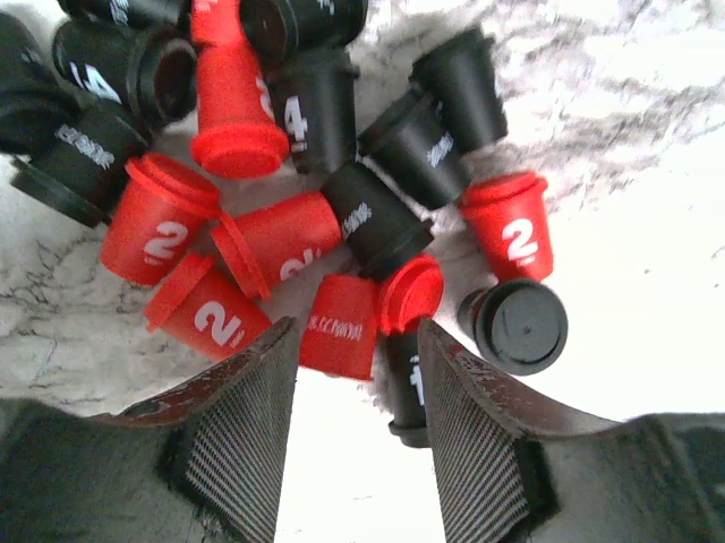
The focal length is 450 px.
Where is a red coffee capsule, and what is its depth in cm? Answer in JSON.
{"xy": [341, 334], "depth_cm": 16.1}
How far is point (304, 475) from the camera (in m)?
0.193
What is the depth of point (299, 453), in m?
0.192
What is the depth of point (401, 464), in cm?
19.8
